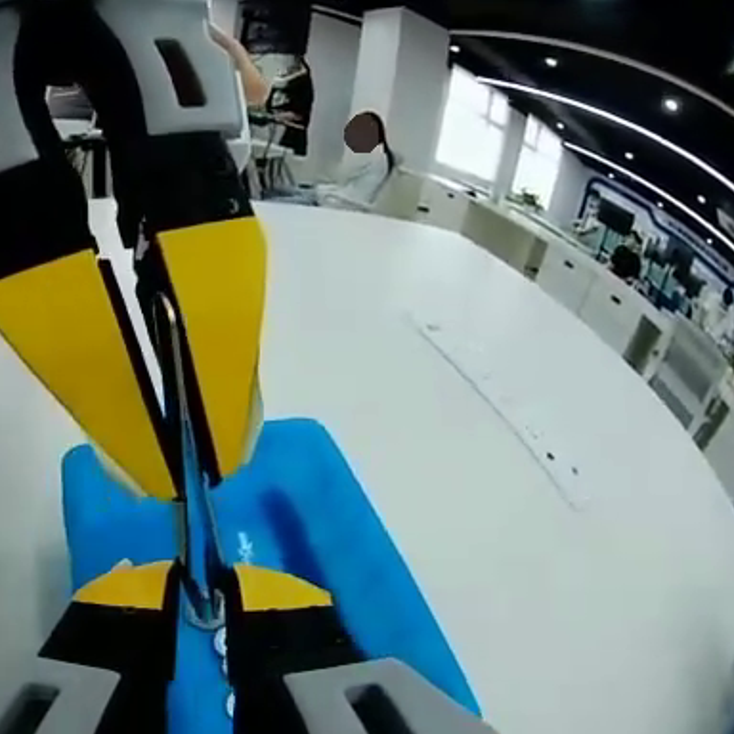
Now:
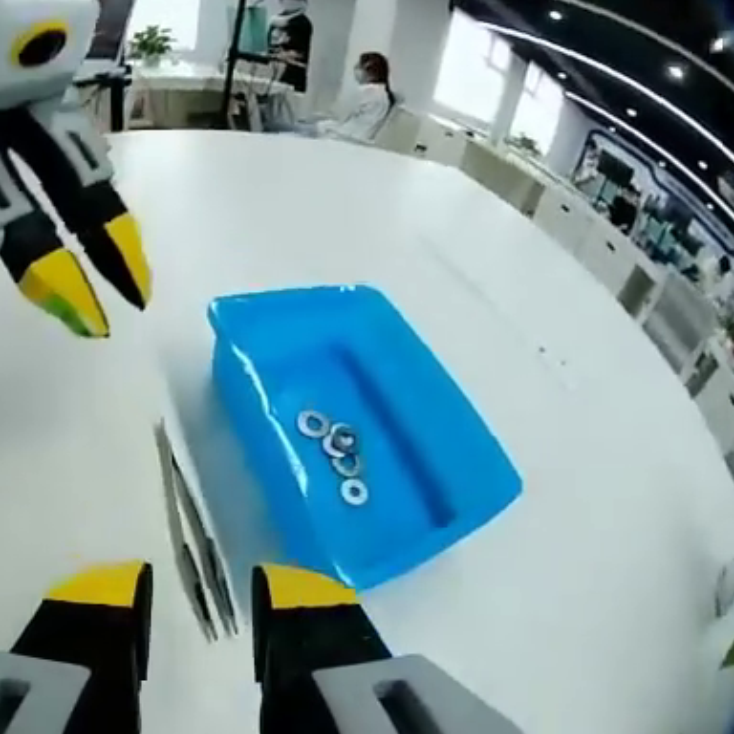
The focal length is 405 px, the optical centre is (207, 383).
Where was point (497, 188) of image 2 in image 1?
[500, 250]
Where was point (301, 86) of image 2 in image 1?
[301, 150]
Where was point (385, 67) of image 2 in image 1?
[380, 127]
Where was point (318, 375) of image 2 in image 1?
[234, 535]
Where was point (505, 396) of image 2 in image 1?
[498, 534]
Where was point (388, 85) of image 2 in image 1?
[387, 145]
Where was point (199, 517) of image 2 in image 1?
hidden
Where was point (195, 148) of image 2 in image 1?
hidden
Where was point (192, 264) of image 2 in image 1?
hidden
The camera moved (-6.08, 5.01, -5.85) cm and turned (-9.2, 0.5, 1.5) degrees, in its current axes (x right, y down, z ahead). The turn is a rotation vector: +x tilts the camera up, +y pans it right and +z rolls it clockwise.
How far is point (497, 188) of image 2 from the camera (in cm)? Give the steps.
In image 1: (500, 250)
Lens distortion: too large to triangulate
Depth ≈ 220.1 cm
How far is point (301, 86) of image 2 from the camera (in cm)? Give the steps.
In image 1: (301, 150)
Lens distortion: too large to triangulate
Depth ≈ 203.0 cm
